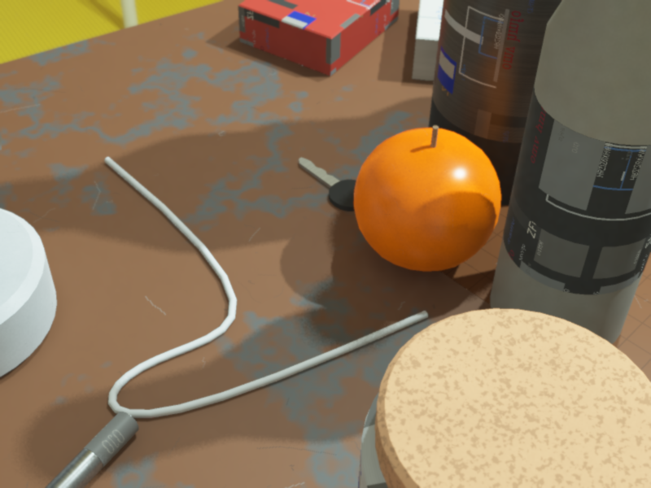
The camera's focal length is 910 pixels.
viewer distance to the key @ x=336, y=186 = 46.7 cm
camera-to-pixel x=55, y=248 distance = 43.5 cm
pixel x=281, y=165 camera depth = 48.4 cm
